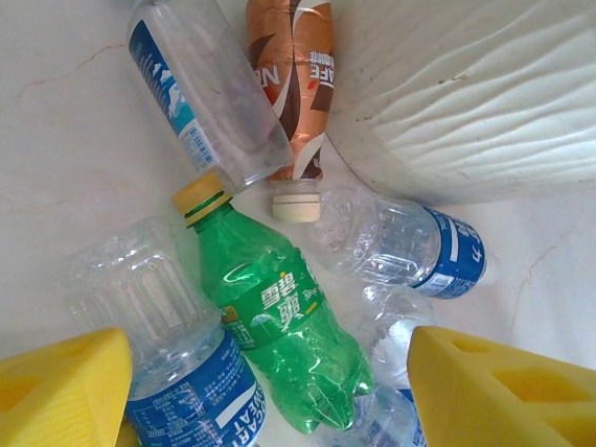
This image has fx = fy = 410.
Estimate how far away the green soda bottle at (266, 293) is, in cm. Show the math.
Actual size ≈ 16.4 cm
Endpoints: (197, 181), (348, 426)
Apparent size = √((348 − 197)² + (426 − 181)²) = 288 px
Depth = focal length × actual size ÷ apparent size = 410 × 16.4 ÷ 288 = 23.3 cm
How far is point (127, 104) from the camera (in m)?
0.260
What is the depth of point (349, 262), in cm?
27.6
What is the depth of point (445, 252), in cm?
28.1
